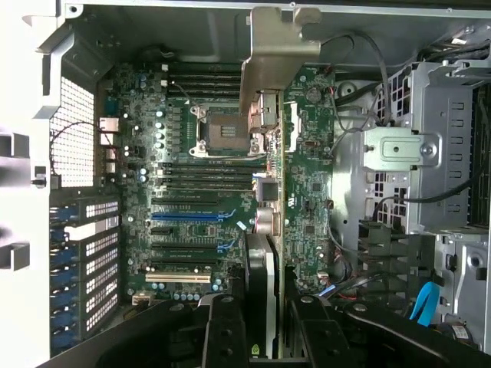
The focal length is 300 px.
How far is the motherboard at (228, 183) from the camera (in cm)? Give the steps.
Physical size: about 28.4 cm
Edge pixels: (121, 183), (330, 183)
Apparent size = 330 - 121 = 209 px
Depth = focal length * physical size / apparent size = 300 * 28.4 / 209 = 40.8 cm
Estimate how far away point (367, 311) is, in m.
0.10
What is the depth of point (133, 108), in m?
0.41
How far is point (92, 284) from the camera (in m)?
0.33
